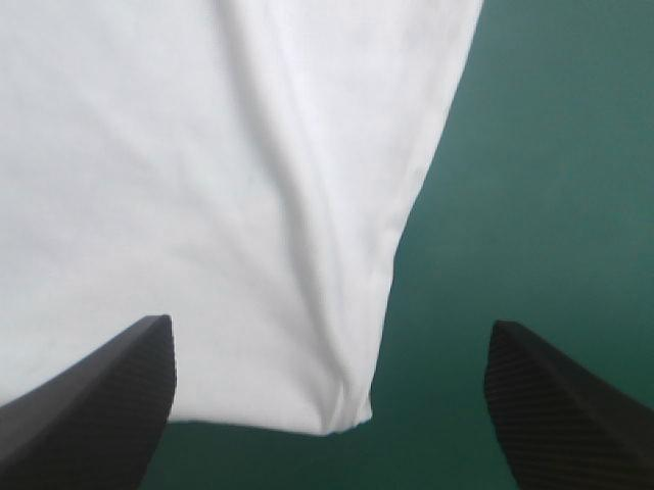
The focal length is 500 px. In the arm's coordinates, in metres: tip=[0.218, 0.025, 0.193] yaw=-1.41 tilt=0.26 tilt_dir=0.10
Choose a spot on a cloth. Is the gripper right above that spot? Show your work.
Cloth: pixel (215, 162)
Going straight down, the gripper lands at: (324, 267)
Gap right in the image ~ -0.049 m
Gap up in the image ~ 0.046 m
Image right, in the arm's axes = (cos(yaw), sin(yaw)) = (cos(-1.41), sin(-1.41)) = (0.160, -0.987)
Image up, in the arm's axes = (-sin(yaw), cos(yaw)) = (0.987, 0.160)
Move = gap right * image right + gap up * image up = -0.049 * (0.160, -0.987) + 0.046 * (0.987, 0.160) = (0.038, 0.056) m
Target = tip + move = (0.218, 0.025) + (0.038, 0.056) = (0.256, 0.081) m
Length of the move = sqrt(0.038**2 + 0.056**2) = 0.068 m
Lined up (within 0.02 m)? 0.068 >= 0.02, so no
